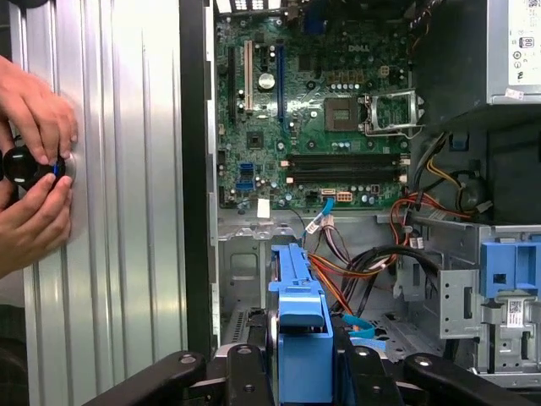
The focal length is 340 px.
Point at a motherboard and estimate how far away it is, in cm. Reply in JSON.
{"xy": [299, 80], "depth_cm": 42.2}
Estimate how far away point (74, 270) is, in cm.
44.7
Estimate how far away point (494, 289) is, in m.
0.277
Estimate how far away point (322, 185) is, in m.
0.425
